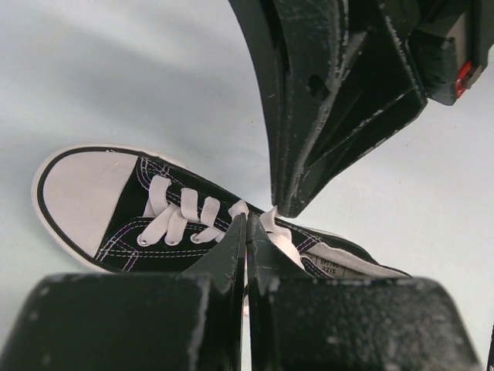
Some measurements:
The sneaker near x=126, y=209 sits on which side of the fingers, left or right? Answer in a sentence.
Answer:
That's left.
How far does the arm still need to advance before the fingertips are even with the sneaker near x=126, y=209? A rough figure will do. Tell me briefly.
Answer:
Roughly 3 centimetres ahead of the tips.
